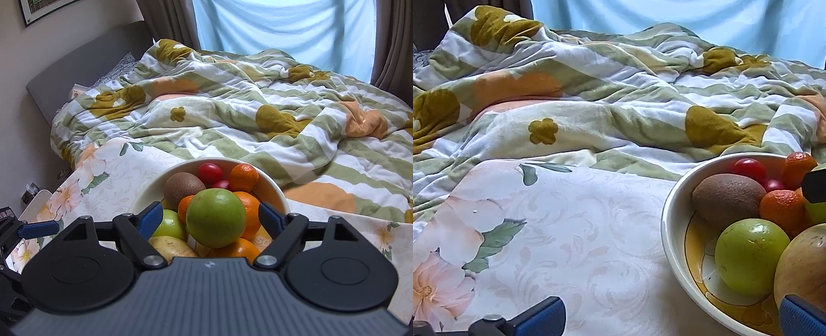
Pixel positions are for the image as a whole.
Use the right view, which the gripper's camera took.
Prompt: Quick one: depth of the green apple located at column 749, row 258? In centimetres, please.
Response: I'd estimate 20.4 cm.

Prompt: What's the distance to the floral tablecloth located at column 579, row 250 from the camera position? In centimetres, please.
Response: About 27.6 cm.

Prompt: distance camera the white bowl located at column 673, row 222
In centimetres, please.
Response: 25.6 cm or so.

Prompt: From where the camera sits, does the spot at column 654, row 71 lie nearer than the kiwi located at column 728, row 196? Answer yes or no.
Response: no

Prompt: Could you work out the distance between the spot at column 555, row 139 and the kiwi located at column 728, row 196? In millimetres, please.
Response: approx 505 mm

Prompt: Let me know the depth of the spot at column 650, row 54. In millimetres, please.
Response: That's 992 mm.

